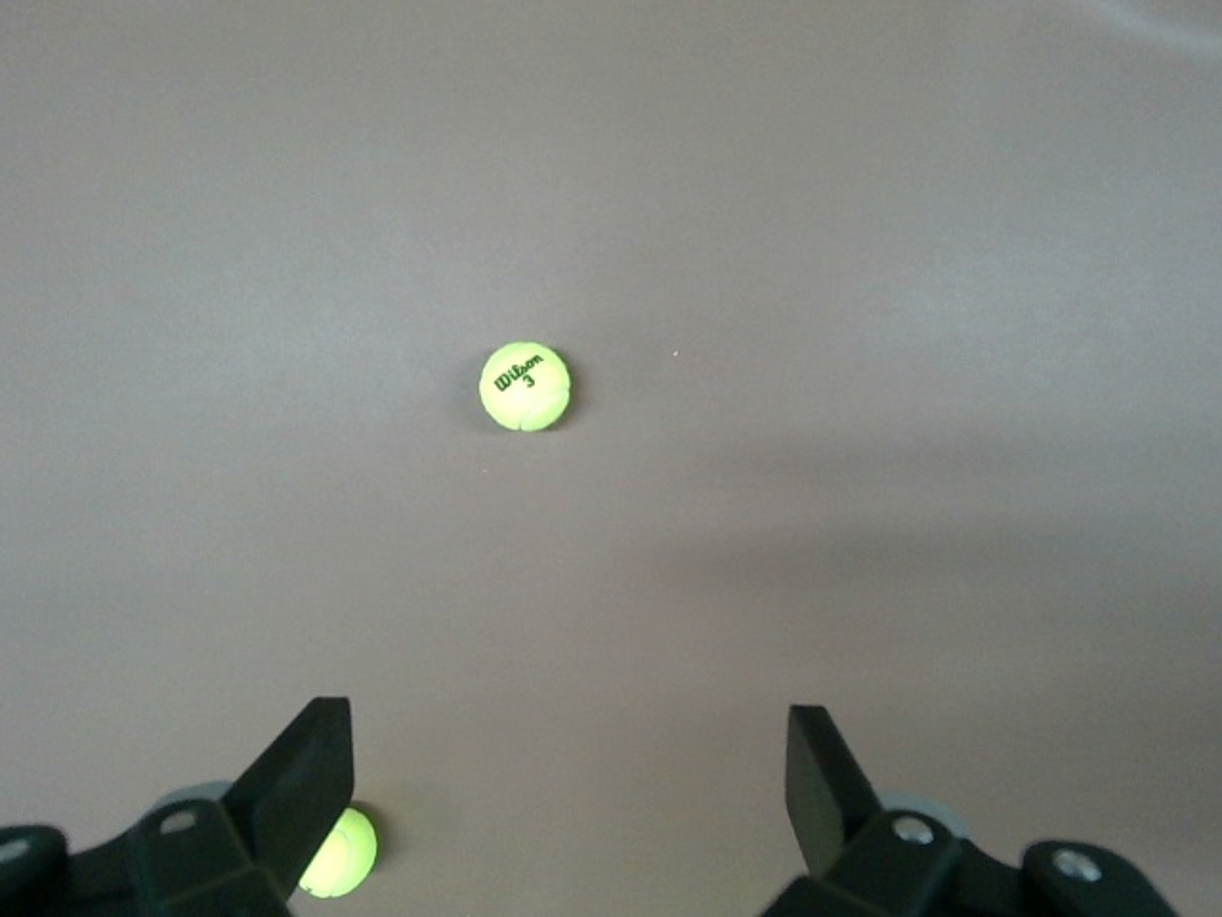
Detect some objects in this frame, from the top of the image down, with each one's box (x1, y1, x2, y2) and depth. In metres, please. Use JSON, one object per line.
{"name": "yellow tennis ball", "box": [479, 342, 571, 432], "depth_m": 0.548}
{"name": "yellow tennis ball", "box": [300, 808, 378, 898], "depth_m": 0.605}

